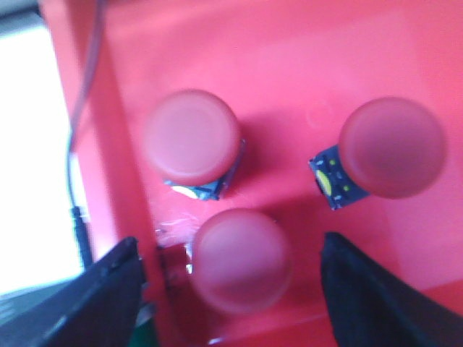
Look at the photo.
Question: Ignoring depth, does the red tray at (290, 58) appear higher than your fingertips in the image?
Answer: Yes.

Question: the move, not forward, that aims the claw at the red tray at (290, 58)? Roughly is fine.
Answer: 0.03 m right, then 0.06 m up.

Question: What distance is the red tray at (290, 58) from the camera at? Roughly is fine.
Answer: 0.22 m.

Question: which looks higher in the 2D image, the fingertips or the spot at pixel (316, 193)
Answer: The spot at pixel (316, 193).

